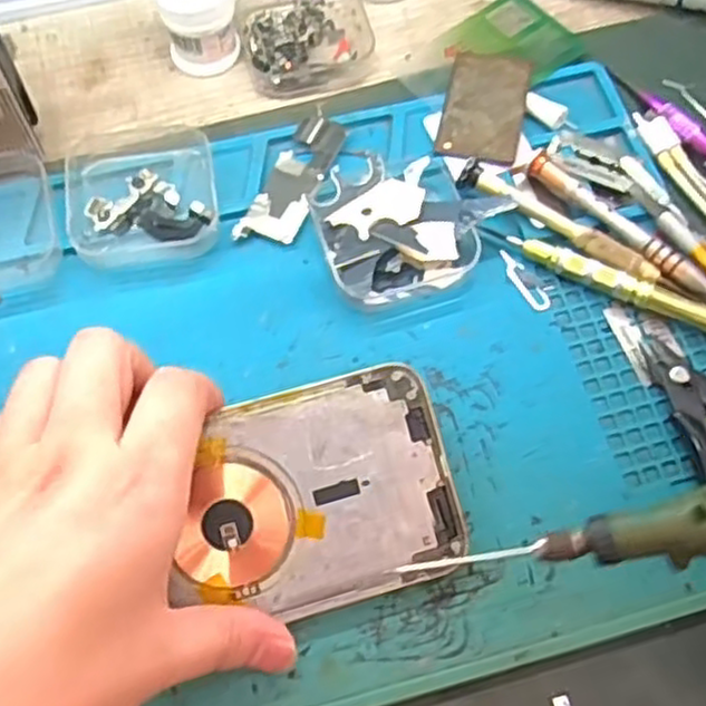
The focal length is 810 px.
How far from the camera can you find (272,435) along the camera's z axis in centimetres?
28.8

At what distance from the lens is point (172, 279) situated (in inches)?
13.64

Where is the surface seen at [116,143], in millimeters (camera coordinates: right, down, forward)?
(-111, -98, 383)

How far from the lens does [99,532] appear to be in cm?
22.0

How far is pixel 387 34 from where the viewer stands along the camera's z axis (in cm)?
40.9

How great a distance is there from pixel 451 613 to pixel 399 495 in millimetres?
46

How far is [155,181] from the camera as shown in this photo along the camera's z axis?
1.174 feet

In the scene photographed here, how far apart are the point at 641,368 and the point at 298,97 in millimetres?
205

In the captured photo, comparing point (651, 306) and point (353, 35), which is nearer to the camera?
point (651, 306)

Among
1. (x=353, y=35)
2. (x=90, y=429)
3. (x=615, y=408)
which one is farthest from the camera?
(x=353, y=35)

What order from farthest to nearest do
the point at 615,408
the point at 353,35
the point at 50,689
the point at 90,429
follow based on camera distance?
the point at 353,35 > the point at 615,408 > the point at 90,429 > the point at 50,689

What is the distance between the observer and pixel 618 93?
382mm

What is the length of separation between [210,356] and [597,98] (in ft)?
0.717

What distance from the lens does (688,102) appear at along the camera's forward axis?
1.238 feet

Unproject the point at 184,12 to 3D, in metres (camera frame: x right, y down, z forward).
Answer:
(-0.077, -0.155, 0.371)

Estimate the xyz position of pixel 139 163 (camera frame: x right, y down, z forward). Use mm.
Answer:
(-95, -84, 363)

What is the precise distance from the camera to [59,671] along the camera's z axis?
0.652 feet

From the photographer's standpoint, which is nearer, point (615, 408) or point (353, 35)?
point (615, 408)

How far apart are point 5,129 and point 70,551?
8.28 inches

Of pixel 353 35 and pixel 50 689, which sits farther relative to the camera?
pixel 353 35

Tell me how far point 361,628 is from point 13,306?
194 millimetres

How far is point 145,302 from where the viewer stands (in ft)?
1.123

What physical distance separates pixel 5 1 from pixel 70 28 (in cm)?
3.8
